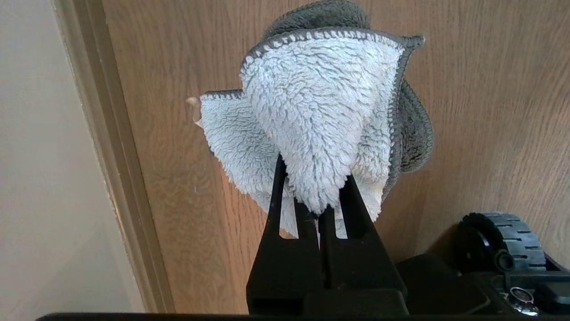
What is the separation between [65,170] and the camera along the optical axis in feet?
1.215

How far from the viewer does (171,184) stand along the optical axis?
0.524 m

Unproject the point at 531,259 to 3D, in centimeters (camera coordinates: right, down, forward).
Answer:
(33.9, 13.1, 39.4)

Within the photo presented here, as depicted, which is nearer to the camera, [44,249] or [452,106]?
[44,249]

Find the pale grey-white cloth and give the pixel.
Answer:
[312, 116]

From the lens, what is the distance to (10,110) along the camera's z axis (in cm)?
29.8

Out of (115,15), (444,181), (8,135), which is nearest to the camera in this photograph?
(8,135)

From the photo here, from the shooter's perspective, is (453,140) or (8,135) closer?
(8,135)

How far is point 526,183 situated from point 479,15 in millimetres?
306

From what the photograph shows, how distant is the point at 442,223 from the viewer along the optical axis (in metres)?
0.540

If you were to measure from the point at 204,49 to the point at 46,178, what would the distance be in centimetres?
26.1

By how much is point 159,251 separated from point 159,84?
1.129 ft

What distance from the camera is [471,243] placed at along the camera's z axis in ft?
1.512

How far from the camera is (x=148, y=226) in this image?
54.9cm

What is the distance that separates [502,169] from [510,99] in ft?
0.405

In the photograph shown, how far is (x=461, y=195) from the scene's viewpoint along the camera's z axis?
51.5 cm

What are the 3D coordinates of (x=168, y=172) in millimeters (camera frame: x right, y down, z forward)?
(-209, 14, 513)

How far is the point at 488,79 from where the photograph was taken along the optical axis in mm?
431
